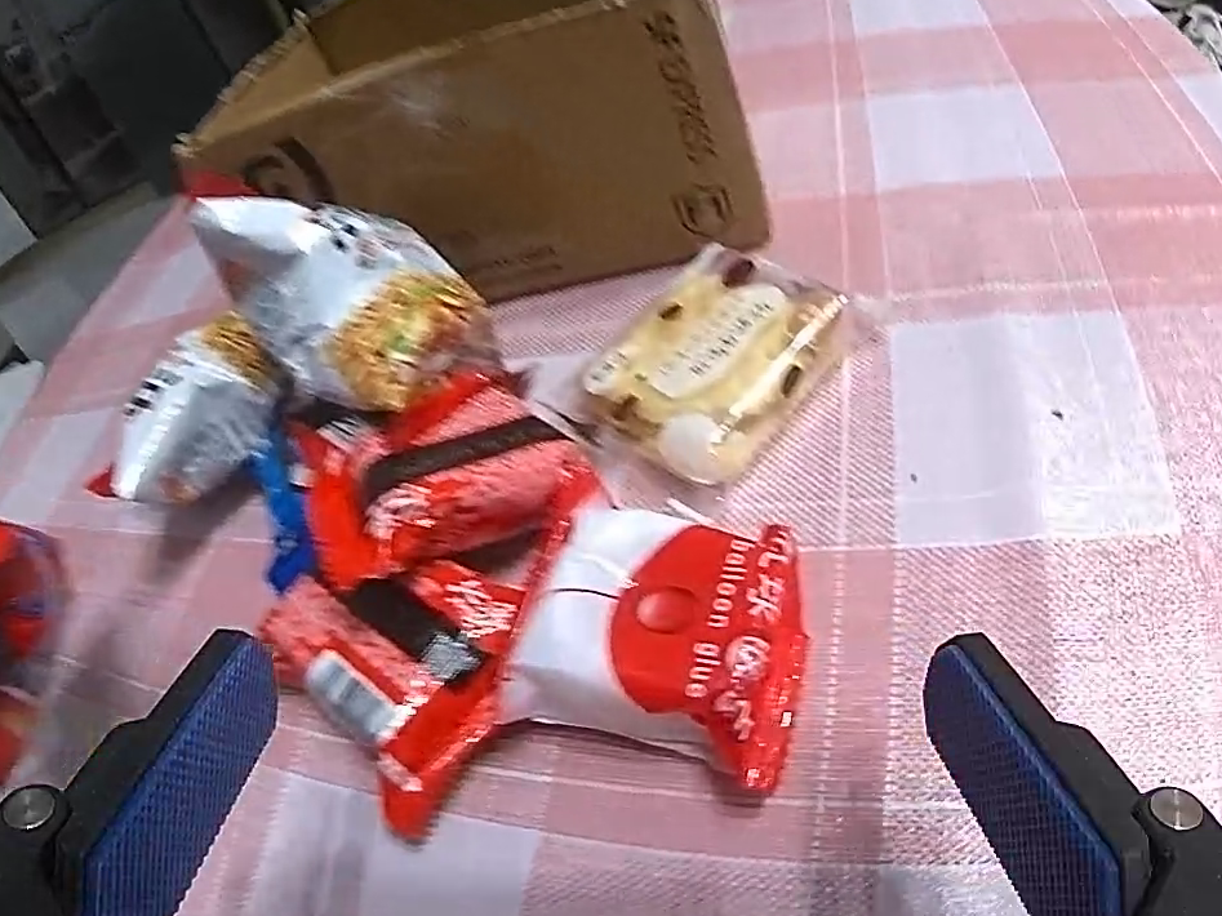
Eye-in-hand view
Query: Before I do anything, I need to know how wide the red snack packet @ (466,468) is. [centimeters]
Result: Just about 3.8 cm.
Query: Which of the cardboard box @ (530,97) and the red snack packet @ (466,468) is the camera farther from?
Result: That would be the cardboard box.
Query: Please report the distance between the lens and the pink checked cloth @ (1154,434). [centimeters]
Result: Estimated at 16.3 cm.
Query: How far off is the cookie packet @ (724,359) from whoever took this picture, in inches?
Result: Roughly 8.1 in from the viewpoint.
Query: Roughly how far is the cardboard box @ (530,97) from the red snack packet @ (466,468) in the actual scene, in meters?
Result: It's about 0.113 m.
